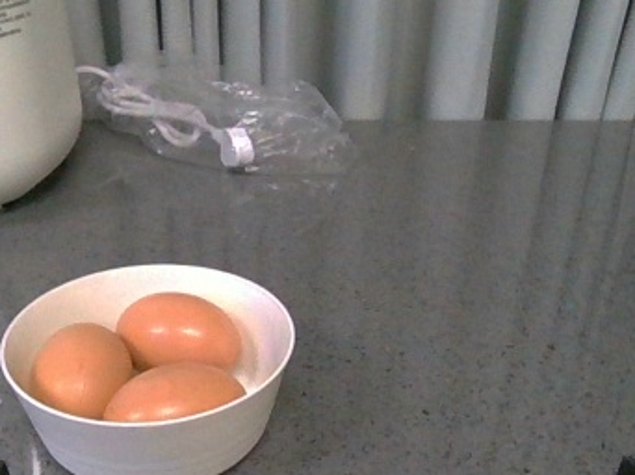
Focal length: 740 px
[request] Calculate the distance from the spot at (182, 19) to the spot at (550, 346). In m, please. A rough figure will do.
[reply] 0.46 metres
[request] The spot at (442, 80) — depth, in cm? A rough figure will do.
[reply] 76 centimetres
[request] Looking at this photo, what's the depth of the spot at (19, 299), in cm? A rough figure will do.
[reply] 40 centimetres
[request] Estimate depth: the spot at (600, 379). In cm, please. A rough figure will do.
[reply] 36 centimetres
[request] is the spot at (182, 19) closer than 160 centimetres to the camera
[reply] yes
